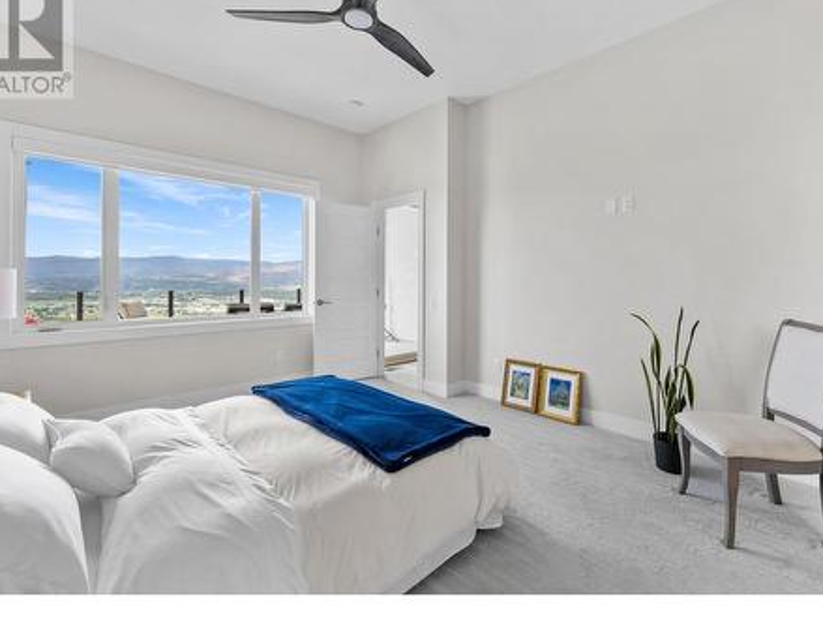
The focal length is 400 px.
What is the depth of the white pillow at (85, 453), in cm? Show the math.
Opposite edges: (47, 459), (131, 459)
Physical size ~ 24.8 cm
Size in pixels = 131 - 47 = 84 px
Distance = focal length * physical size / size in pixels = 400 * 24.8 / 84 = 118.1 cm
